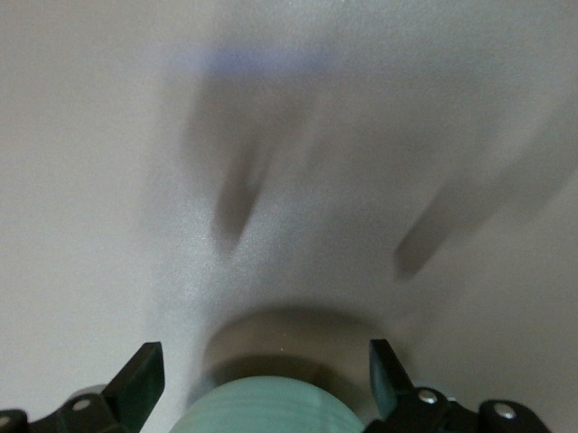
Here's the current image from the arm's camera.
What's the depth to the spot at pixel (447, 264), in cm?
16.4

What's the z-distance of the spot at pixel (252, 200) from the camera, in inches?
6.3

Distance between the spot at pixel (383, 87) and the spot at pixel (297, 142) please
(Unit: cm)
3.9

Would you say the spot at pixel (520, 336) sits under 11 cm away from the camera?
no

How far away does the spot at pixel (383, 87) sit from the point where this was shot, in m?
0.130

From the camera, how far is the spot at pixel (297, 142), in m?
0.144

